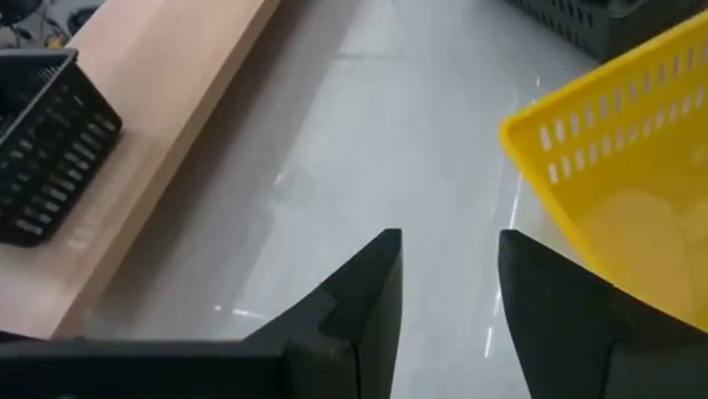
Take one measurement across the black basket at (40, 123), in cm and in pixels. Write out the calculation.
Physical span ~ 11.3 cm
Opposite edges: (42, 52), (42, 241)
Span in the image = 241 - 52 = 189 px
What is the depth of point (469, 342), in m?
0.21
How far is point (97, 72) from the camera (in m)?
0.36
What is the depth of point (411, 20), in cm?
34.5
